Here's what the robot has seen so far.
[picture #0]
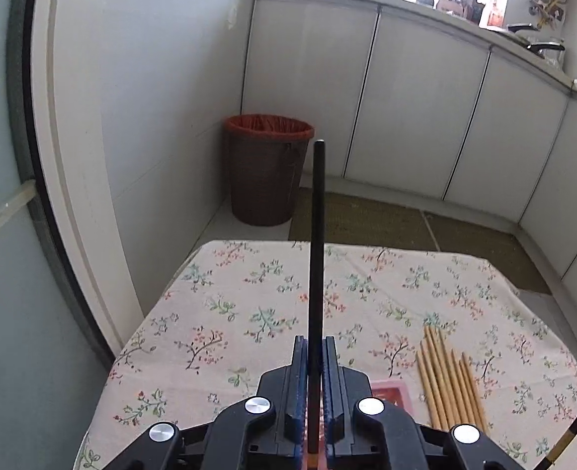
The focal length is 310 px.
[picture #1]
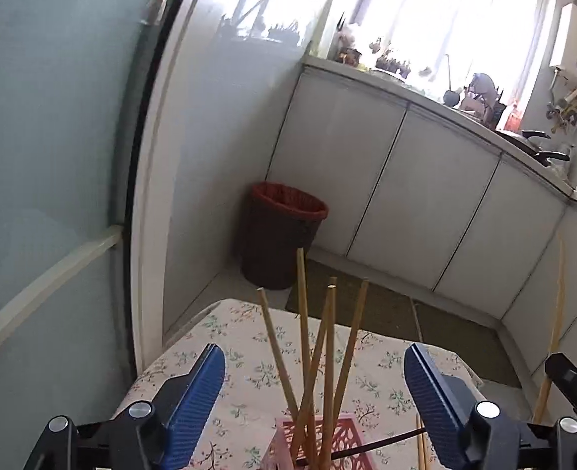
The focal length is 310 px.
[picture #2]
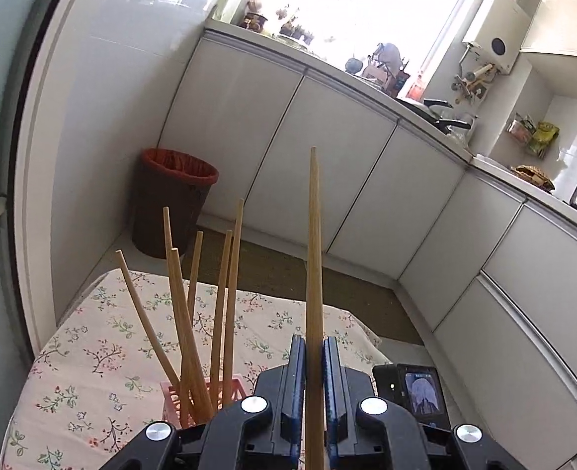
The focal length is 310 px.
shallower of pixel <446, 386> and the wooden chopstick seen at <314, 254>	wooden chopstick seen at <314, 254>
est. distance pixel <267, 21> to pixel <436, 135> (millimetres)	1053
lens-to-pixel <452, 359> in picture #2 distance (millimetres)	935
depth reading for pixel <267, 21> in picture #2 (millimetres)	1357
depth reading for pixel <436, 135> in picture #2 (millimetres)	1103
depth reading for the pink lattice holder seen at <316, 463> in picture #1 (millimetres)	204
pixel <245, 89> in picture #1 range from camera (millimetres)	662
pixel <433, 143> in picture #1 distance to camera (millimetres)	983
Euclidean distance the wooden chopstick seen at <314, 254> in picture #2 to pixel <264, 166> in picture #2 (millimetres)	1017
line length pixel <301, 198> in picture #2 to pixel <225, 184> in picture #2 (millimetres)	301
